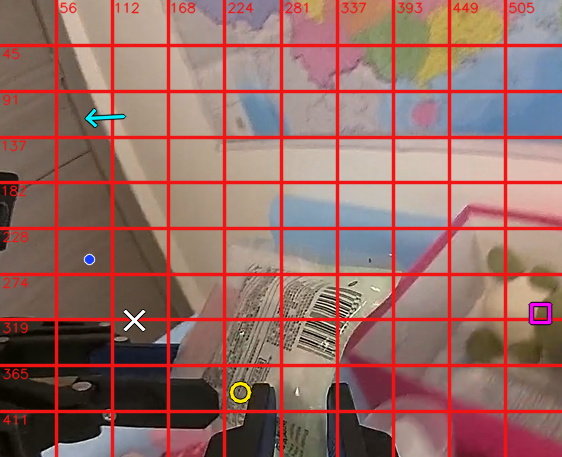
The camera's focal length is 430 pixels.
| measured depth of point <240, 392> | 13.5 cm. |
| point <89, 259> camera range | 138.7 cm. |
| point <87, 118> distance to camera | 133.1 cm. |
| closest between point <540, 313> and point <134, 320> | Point <540, 313>. |
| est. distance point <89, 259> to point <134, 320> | 29.3 cm. |
